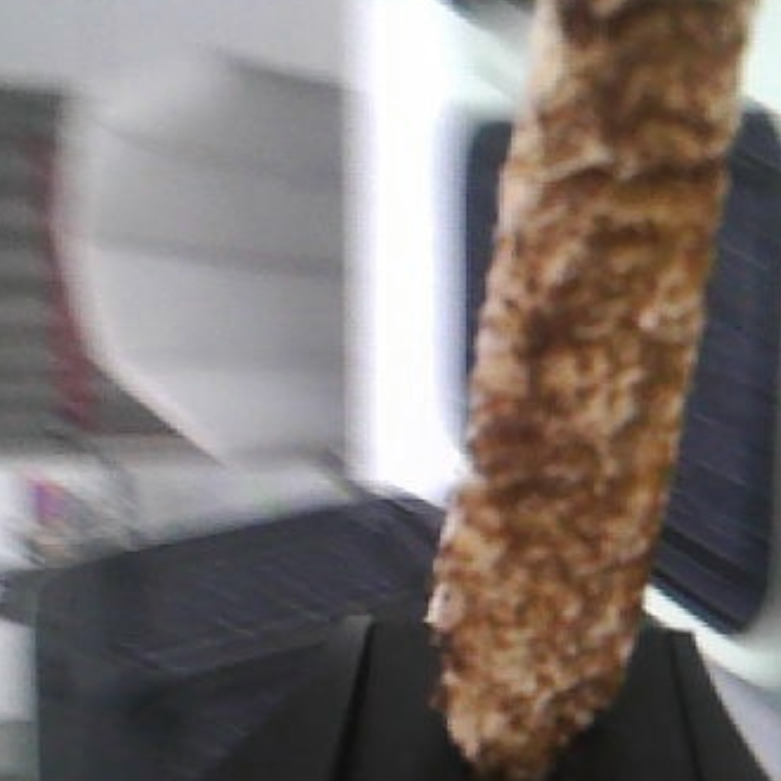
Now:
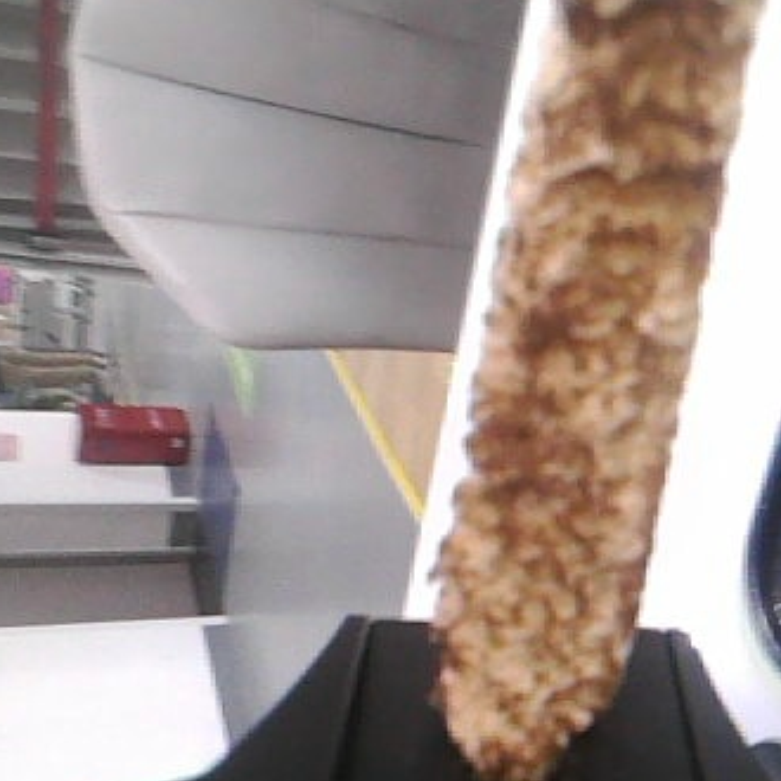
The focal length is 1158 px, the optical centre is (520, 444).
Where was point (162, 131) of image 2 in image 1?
[153, 294]
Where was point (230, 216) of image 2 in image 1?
[215, 354]
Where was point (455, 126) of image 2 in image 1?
hidden
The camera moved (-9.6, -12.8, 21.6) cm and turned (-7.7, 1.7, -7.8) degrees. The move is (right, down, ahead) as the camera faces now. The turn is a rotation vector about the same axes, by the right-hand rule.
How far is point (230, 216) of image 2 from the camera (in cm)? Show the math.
Match in image 1: (215, 354)
Lens distortion: small
Without the rotation = (215, 354) rotated by (7.7, -1.7, 7.8) degrees = (197, 149)
Shift in y = 149 - 216 = -67 px
Pixels from centre = 149 - 444 = -295 px
Depth = (focal length · move down - pixels from centre · move ahead) / shift = (1158 · (-12.8) - (-295) · 21.6) / (-67) = (-14822.4 - (-6372)) / (-67) = -8450.4 / (-67) = 126.1 cm
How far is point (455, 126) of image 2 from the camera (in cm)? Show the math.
Match in image 1: hidden, so can't triangulate
Depth by eye ≈ 127.2 cm
